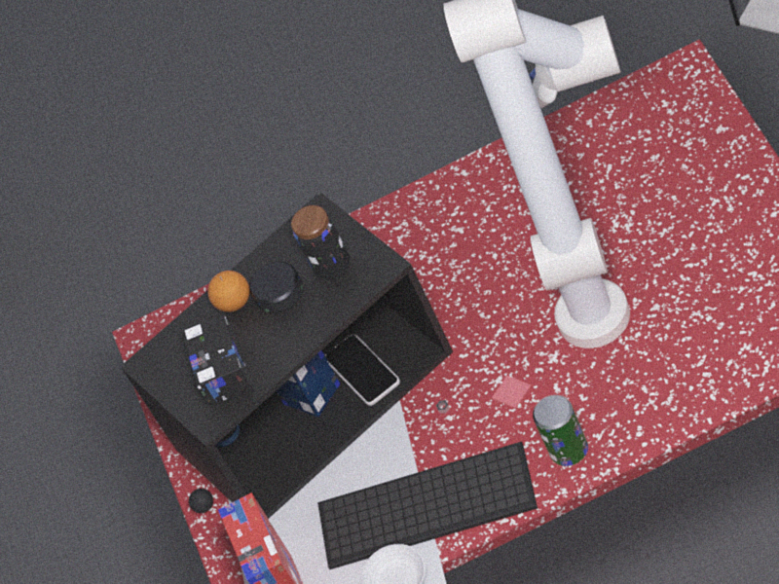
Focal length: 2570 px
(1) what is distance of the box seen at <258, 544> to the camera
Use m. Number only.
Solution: 4.04
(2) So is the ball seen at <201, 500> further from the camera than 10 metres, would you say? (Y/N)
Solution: N
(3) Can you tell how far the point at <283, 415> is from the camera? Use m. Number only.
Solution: 4.42
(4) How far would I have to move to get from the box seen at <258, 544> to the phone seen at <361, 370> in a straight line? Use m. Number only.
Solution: 0.48
